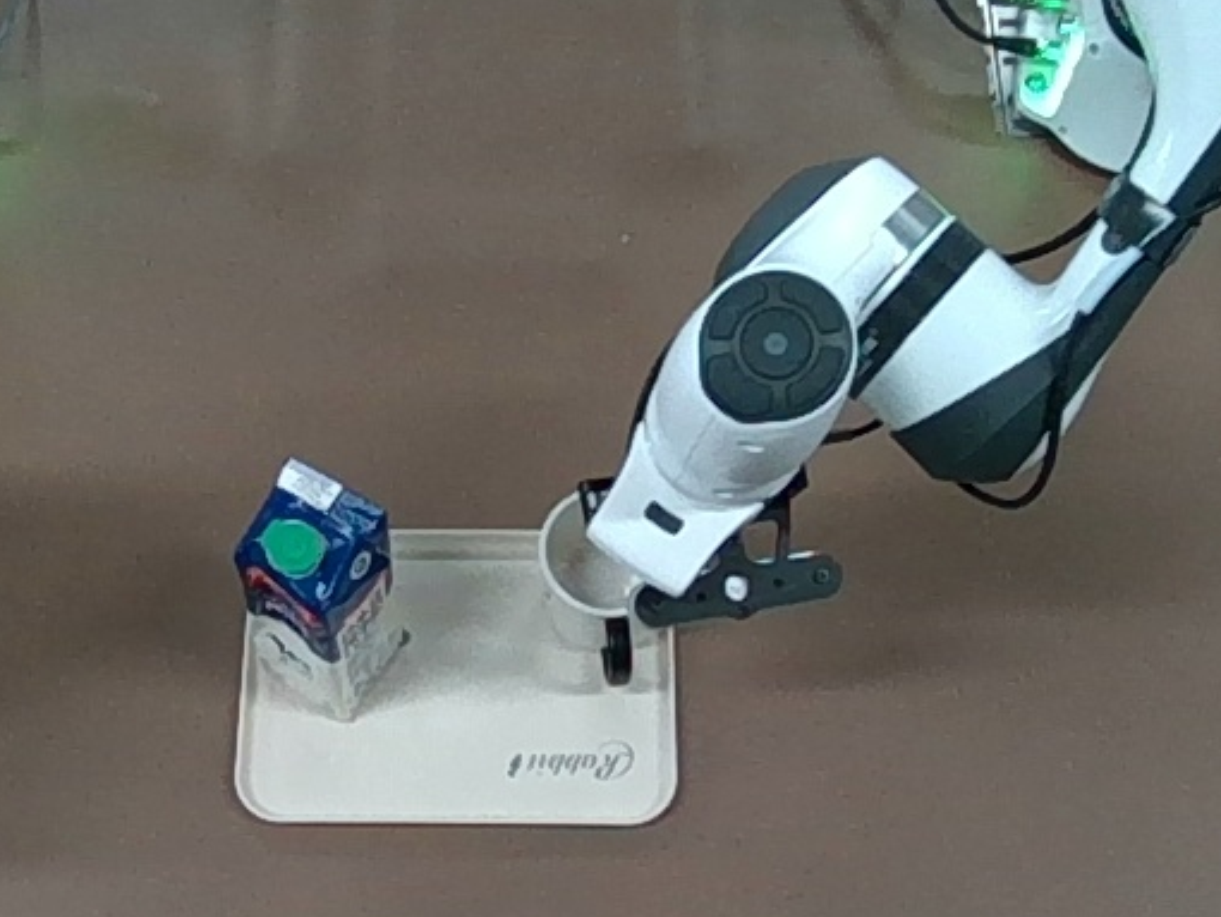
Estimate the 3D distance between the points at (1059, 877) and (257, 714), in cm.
56.3
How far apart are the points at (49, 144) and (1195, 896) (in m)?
1.046
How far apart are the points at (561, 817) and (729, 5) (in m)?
0.720
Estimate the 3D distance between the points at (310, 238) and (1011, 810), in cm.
68.9
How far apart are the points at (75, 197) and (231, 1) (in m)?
0.228
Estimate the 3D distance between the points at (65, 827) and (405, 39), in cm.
70.8
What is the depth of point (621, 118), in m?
1.283
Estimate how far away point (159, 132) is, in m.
1.296
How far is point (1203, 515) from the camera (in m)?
1.158
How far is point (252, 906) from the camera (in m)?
1.075
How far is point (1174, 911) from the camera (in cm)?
105.9
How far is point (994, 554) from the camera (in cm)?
115.4
